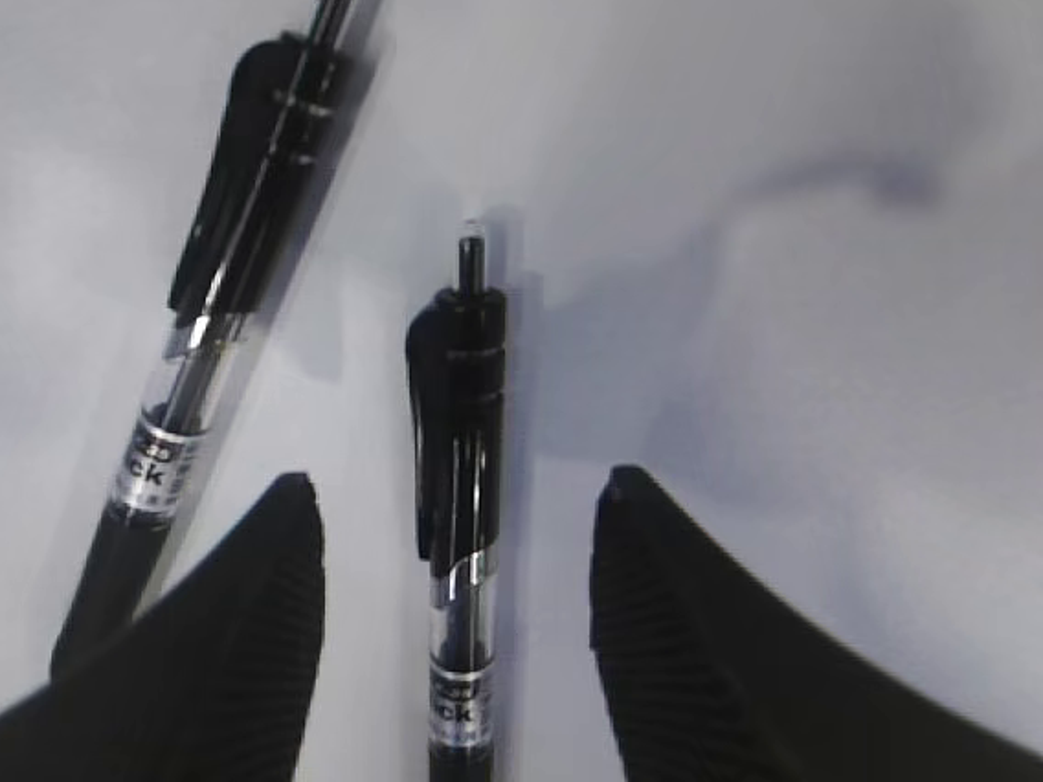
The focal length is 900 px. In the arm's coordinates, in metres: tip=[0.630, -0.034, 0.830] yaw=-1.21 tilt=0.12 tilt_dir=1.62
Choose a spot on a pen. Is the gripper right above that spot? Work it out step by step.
Pen: pixel (458, 333)
Spot straight below the gripper: (464, 411)
Offset right in the picture ~ -0.002 m
Offset up in the picture ~ 0.012 m
Picture right, in the arm's axes = (cos(yaw), sin(yaw)) = (cos(-1.21), sin(-1.21)) = (0.353, -0.936)
Picture up, in the arm's axes = (-sin(yaw), cos(yaw)) = (0.936, 0.353)
Move = offset right * picture right + offset up * picture up = -0.002 * (0.353, -0.936) + 0.012 * (0.936, 0.353) = (0.011, 0.006) m
Goal = tip + move = (0.630, -0.034) + (0.011, 0.006) = (0.641, -0.028) m
Length of the move = sqrt(0.011**2 + 0.006**2) = 0.013 m
Lined up (within 0.02 m)? 0.013 < 0.02, so yes
